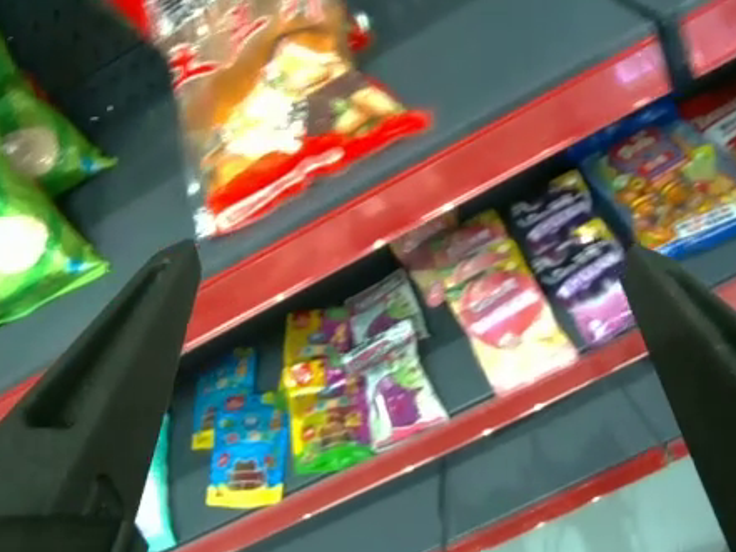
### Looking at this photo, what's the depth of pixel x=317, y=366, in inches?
around 32in

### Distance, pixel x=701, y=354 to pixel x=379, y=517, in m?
around 1.04m

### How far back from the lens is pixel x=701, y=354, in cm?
around 9cm

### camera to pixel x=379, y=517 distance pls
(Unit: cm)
around 104cm

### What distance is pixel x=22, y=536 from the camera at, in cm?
around 6cm

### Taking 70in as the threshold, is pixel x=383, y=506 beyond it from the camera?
nope

